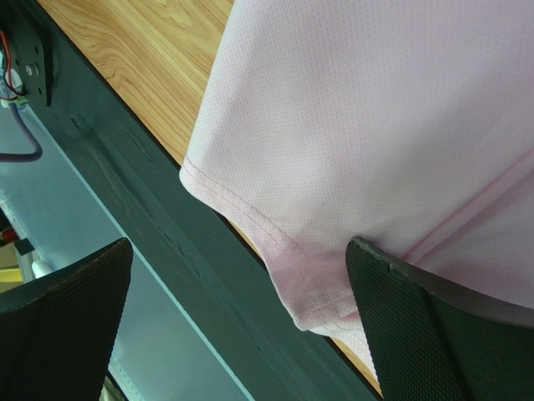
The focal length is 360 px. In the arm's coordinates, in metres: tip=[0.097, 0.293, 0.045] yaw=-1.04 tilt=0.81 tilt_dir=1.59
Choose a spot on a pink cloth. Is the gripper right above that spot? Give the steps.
Pink cloth: at (399, 124)
Going straight down, the gripper lands at: (282, 214)
Offset right in the image ≈ 0.044 m
Offset up in the image ≈ 0.052 m
Image right, in the arm's axes = (cos(yaw), sin(yaw)) = (cos(-1.04), sin(-1.04)) = (0.506, -0.862)
Image up, in the arm's axes = (-sin(yaw), cos(yaw)) = (0.862, 0.506)
Move = offset right × image right + offset up × image up = 0.044 × (0.506, -0.862) + 0.052 × (0.862, 0.506) = (0.067, -0.012) m
Goal = tip + move = (0.097, 0.293) + (0.067, -0.012) = (0.164, 0.281) m
Distance to move = √(0.067² + (-0.012)²) = 0.068 m
Lined up (within 0.02 m)? 0.068 ≥ 0.02, so no
